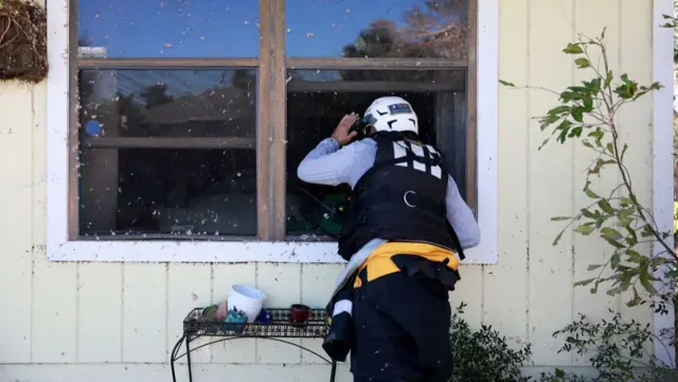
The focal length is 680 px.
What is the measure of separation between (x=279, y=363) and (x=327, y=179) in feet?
3.59

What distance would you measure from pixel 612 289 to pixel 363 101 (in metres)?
1.61

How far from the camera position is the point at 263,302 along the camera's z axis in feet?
11.7

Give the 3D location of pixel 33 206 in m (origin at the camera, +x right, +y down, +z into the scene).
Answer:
(-1.64, 0.08, 3.65)

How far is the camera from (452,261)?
3.06m

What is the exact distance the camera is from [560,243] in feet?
12.1

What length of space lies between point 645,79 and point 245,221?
231 cm

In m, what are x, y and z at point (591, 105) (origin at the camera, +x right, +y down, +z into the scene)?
(1.06, -0.36, 2.85)

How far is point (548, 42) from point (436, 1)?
644 mm

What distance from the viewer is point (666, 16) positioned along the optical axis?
10.9 feet

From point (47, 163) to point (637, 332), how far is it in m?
3.29

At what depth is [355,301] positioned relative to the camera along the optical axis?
2975 mm

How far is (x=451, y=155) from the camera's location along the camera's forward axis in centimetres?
379

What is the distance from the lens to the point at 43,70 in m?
3.60

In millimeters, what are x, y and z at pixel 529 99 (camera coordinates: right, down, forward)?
(1026, -495, 3668)

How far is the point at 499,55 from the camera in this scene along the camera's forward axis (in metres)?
3.67

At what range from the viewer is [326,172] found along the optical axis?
10.7ft

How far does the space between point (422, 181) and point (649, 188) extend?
146cm
